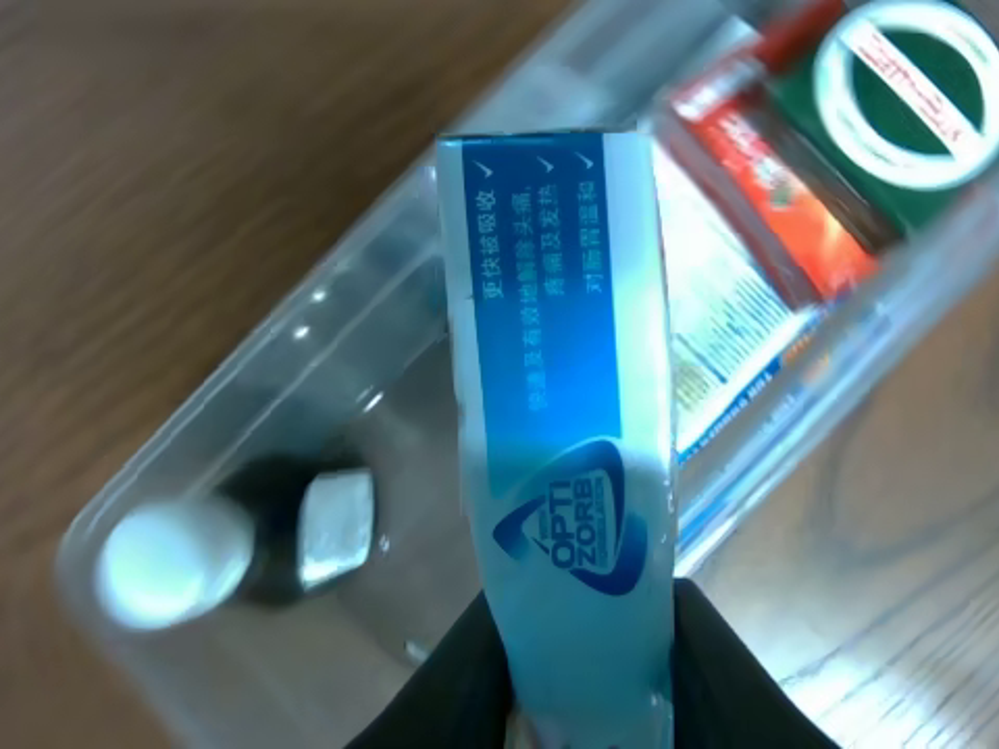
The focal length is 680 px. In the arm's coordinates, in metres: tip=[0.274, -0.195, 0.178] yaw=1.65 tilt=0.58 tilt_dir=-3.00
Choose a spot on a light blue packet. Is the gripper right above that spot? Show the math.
Light blue packet: pixel (560, 396)
Going straight down, the gripper lands at: (569, 615)
Gap right in the image ≈ 0.000 m
Gap up in the image ≈ 0.028 m
Image right, in the arm's axes = (cos(yaw), sin(yaw)) = (cos(1.65), sin(1.65)) = (-0.079, 0.997)
Image up, in the arm's axes = (-sin(yaw), cos(yaw)) = (-0.997, -0.079)
Move = gap right × image right + gap up × image up = 0.000 × (-0.079, 0.997) + 0.028 × (-0.997, -0.079) = (-0.028, -0.002) m
Target = tip + move = (0.274, -0.195) + (-0.028, -0.002) = (0.246, -0.197) m
Distance to move = √((-0.028)² + (-0.002)²) = 0.028 m
Lined up (within 0.02 m)? 0.028 ≥ 0.02, so no
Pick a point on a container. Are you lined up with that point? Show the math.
Container: pixel (217, 396)
Going straight down, the gripper lands at: (569, 615)
Gap right in the image ≈ -0.110 m
Gap up in the image ≈ 0.039 m
Image right, in the arm's axes = (cos(yaw), sin(yaw)) = (cos(1.65), sin(1.65)) = (-0.079, 0.997)
Image up, in the arm's axes = (-sin(yaw), cos(yaw)) = (-0.997, -0.079)
Move = gap right × image right + gap up × image up = -0.110 × (-0.079, 0.997) + 0.039 × (-0.997, -0.079) = (-0.030, -0.113) m
Target = tip + move = (0.274, -0.195) + (-0.030, -0.113) = (0.244, -0.308) m
Distance to move = √((-0.030)² + (-0.113)²) = 0.117 m
Lined up (within 0.02 m)? 0.117 ≥ 0.02, so no
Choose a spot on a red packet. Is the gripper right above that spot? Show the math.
Red packet: pixel (769, 177)
Going straight down, the gripper lands at: (569, 615)
Gap right in the image ≈ 0.059 m
Gap up in the image ≈ 0.116 m
Image right, in the arm's axes = (cos(yaw), sin(yaw)) = (cos(1.65), sin(1.65)) = (-0.079, 0.997)
Image up, in the arm's axes = (-sin(yaw), cos(yaw)) = (-0.997, -0.079)
Move = gap right × image right + gap up × image up = 0.059 × (-0.079, 0.997) + 0.116 × (-0.997, -0.079) = (-0.120, 0.050) m
Target = tip + move = (0.274, -0.195) + (-0.120, 0.050) = (0.154, -0.145) m
Distance to move = √((-0.120)² + 0.050²) = 0.130 m
Lined up (within 0.02 m)? 0.130 ≥ 0.02, so no
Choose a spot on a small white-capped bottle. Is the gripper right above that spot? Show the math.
Small white-capped bottle: pixel (175, 562)
Going straight down, the gripper lands at: (569, 615)
Gap right in the image ≈ -0.102 m
Gap up in the image ≈ -0.005 m, ignoring height (the point only appears above the landing spot because of the viewpoint)
Image right, in the arm's axes = (cos(yaw), sin(yaw)) = (cos(1.65), sin(1.65)) = (-0.079, 0.997)
Image up, in the arm's axes = (-sin(yaw), cos(yaw)) = (-0.997, -0.079)
Move = gap right × image right + gap up × image up = -0.102 × (-0.079, 0.997) + (-0.005) × (-0.997, -0.079) = (0.013, -0.101) m
Target = tip + move = (0.274, -0.195) + (0.013, -0.101) = (0.287, -0.296) m
Distance to move = √(0.013² + (-0.101)²) = 0.102 m
Lined up (within 0.02 m)? 0.102 ≥ 0.02, so no
